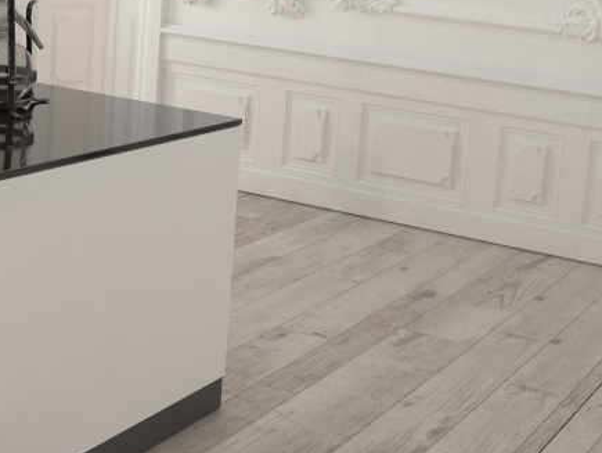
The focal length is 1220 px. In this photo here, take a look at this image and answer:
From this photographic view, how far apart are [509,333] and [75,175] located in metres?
2.14

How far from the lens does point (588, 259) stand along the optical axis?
5.53m

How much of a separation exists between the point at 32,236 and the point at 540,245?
10.6 feet

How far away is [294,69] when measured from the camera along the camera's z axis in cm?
612

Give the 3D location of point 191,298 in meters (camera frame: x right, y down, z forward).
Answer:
(-0.30, 0.20, 3.56)

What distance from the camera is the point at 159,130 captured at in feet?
11.0

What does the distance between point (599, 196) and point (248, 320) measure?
1824mm

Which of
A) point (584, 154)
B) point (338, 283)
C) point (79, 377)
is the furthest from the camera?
point (584, 154)

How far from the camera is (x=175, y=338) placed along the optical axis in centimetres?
353

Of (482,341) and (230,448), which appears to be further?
(482,341)

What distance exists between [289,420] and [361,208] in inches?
95.4

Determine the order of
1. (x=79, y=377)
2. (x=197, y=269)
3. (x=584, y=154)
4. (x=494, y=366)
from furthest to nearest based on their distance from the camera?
1. (x=584, y=154)
2. (x=494, y=366)
3. (x=197, y=269)
4. (x=79, y=377)

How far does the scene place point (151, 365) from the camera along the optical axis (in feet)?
11.3

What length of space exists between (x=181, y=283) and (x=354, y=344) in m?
1.07

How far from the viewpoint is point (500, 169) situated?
5.69 m

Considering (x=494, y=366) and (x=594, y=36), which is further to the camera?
(x=594, y=36)

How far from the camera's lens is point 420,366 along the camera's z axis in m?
4.24

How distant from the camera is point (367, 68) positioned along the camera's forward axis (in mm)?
5911

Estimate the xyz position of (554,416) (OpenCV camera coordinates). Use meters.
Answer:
(0.80, 0.59, 3.90)

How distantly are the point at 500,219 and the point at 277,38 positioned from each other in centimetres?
147

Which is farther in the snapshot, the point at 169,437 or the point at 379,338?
the point at 379,338

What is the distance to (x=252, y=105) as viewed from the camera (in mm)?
6313

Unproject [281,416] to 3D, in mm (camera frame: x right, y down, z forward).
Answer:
(-53, 560, 3797)
